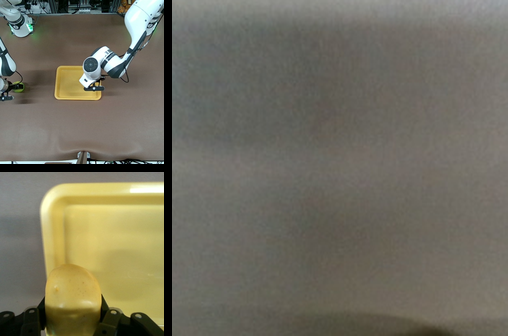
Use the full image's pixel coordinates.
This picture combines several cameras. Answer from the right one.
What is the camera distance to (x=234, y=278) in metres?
0.18

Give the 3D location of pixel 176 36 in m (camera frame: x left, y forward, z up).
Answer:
(0.040, 0.170, 0.032)

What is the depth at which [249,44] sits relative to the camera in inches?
6.55

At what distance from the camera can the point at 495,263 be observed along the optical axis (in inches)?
6.41

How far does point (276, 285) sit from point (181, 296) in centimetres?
2.9

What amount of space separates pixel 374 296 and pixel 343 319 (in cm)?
1.2

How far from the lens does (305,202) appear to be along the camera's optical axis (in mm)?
172

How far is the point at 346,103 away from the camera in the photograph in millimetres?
164

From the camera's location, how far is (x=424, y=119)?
160 millimetres

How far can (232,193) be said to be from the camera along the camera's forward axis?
0.577 feet

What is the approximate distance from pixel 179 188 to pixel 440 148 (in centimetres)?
7.2

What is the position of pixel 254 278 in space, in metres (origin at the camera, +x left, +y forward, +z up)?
(0.024, 0.180, -0.031)

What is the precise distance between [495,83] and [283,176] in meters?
0.06

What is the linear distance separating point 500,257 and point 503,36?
0.06 meters

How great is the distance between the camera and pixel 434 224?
0.541 ft

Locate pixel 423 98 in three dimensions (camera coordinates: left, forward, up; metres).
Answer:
(-0.021, 0.159, 0.017)

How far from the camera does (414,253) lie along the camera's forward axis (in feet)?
0.55

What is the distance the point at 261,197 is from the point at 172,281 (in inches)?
1.49
